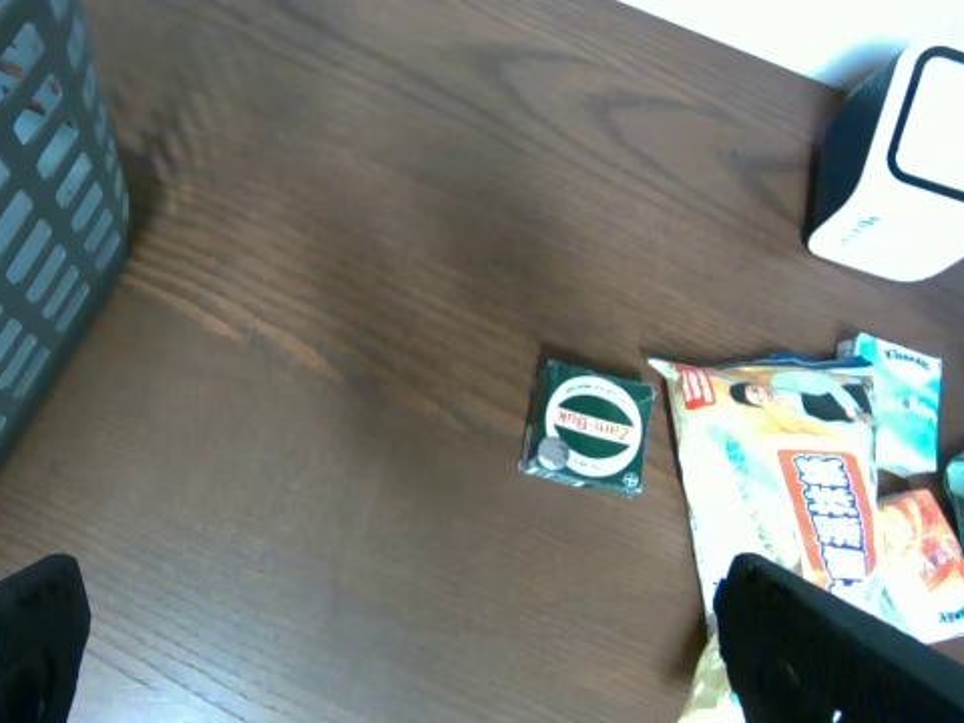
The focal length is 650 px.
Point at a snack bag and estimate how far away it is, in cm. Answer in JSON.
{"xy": [906, 370], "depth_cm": 38.4}
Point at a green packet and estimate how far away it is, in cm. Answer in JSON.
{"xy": [589, 408], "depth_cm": 35.7}
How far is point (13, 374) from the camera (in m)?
0.297
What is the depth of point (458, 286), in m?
0.400
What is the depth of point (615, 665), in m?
0.348
